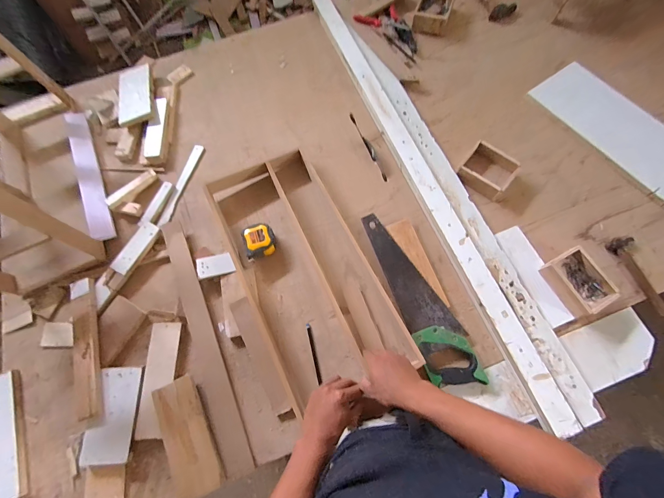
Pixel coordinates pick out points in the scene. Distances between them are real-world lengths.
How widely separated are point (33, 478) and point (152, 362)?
307 millimetres

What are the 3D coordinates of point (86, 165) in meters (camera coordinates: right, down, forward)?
(-0.669, -0.227, 0.811)

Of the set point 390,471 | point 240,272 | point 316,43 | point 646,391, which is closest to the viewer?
point 390,471

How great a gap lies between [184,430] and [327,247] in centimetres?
49.1

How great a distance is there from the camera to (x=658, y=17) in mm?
948

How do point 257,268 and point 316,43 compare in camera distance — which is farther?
point 316,43

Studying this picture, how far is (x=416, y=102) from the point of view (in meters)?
0.870

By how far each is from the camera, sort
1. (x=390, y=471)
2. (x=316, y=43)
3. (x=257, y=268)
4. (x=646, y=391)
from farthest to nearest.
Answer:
(x=646, y=391), (x=316, y=43), (x=257, y=268), (x=390, y=471)

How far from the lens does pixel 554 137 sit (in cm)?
79.5

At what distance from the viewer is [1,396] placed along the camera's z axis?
2.135 ft

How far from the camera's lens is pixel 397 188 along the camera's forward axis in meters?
0.786

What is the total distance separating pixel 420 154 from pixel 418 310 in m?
0.406

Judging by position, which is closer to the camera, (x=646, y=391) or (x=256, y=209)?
(x=256, y=209)

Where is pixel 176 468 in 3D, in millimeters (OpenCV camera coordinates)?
(-302, 428, 579)

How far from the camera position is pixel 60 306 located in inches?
28.94

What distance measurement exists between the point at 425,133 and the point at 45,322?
3.493ft

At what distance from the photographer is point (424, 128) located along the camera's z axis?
2.703 feet

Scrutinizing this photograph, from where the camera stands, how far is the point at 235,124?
879 mm

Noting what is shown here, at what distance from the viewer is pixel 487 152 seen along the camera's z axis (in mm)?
772

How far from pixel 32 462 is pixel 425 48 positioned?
145.9 centimetres

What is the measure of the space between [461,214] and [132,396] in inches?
33.69

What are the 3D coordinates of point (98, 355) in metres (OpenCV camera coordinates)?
(-0.512, 0.233, 0.653)

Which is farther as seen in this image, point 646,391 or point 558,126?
point 646,391
